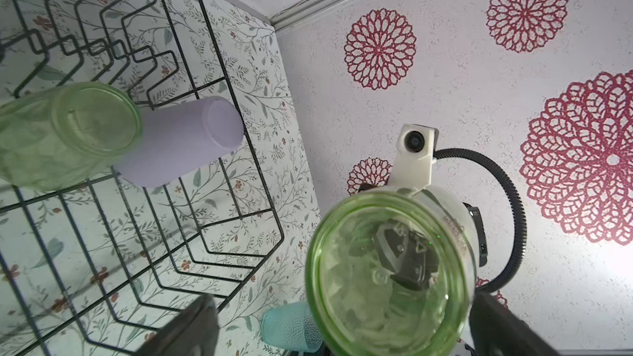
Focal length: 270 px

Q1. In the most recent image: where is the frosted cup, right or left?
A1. Left.

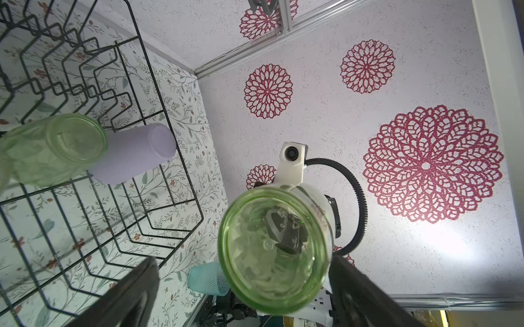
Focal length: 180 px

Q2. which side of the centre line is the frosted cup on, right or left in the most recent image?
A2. Left.

